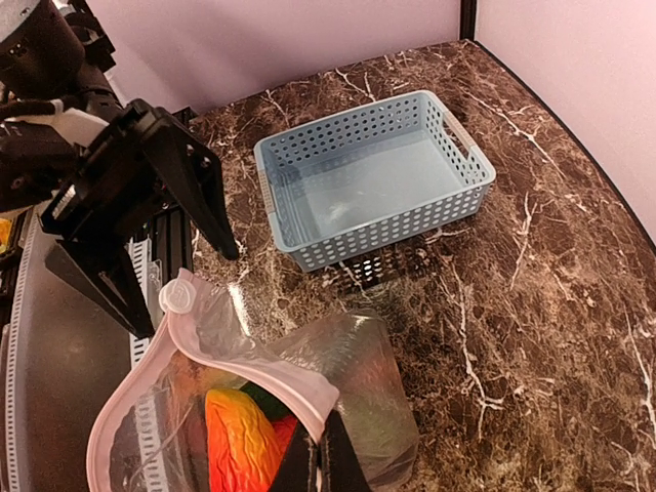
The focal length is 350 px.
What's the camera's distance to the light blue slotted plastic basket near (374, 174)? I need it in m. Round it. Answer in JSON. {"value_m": 0.54}
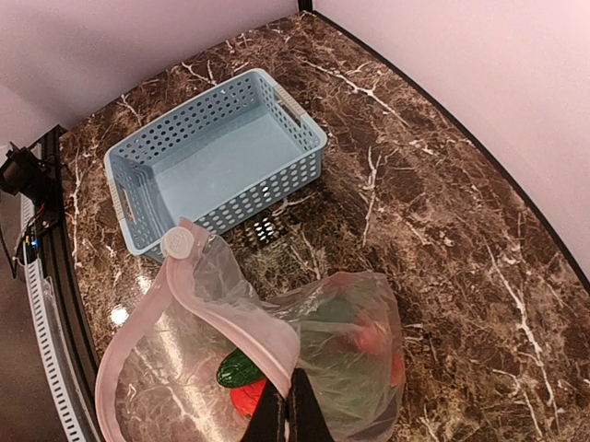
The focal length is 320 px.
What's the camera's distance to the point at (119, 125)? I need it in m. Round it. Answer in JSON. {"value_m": 0.59}
